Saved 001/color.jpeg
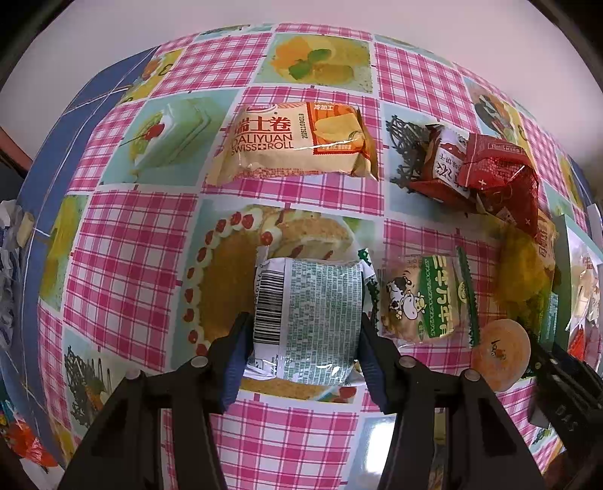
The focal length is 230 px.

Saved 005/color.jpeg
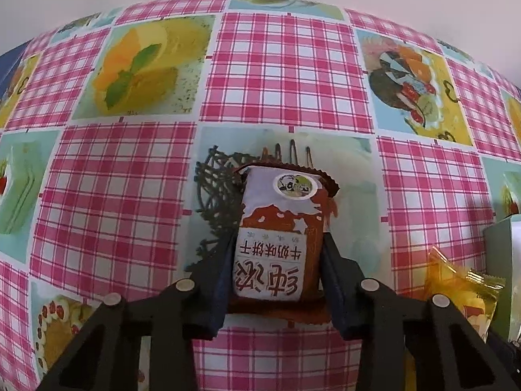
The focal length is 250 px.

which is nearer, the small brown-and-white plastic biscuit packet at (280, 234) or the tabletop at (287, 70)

the small brown-and-white plastic biscuit packet

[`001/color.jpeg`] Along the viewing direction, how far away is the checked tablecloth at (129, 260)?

around 0.131 m

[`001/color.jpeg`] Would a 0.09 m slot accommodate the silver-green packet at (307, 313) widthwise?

yes

